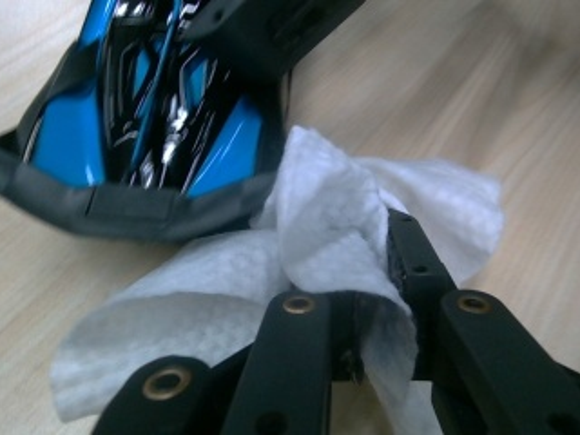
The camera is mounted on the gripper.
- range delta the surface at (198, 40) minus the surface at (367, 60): -2.5 inches
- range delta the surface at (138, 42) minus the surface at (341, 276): 1.4 inches
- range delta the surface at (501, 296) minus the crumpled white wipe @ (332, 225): 1.2 inches
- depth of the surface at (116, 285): 4.5 inches
